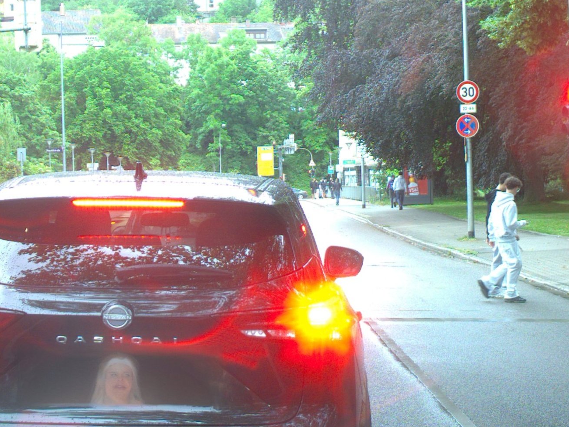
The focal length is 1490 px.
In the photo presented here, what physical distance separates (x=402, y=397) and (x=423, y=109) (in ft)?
157

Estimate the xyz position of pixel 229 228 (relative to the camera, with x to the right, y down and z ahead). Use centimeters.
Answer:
(-19, 5, 529)

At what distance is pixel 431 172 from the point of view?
2726 inches

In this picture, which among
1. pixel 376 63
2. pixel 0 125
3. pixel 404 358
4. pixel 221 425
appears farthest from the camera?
pixel 0 125

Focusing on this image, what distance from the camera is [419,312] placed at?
1892cm

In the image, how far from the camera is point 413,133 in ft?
207

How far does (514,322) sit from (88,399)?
1292cm

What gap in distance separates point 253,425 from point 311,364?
290 millimetres

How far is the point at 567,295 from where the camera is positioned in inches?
861

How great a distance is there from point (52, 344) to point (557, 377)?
834 centimetres

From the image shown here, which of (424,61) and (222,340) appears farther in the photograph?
(424,61)

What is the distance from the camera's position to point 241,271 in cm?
524

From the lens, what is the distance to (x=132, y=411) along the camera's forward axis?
508 centimetres

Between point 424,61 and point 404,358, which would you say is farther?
point 424,61

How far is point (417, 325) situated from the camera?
17160 mm

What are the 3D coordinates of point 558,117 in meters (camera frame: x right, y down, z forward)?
(9.56, -3.31, 52.24)

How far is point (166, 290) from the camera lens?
5.18 meters

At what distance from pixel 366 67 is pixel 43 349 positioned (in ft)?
180

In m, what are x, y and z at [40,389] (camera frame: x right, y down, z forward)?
(-0.84, 0.60, 5.13)

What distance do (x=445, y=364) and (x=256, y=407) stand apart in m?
8.33

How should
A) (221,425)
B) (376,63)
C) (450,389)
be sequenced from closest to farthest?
(221,425), (450,389), (376,63)

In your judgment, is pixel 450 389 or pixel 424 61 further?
pixel 424 61

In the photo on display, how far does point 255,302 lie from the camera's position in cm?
512
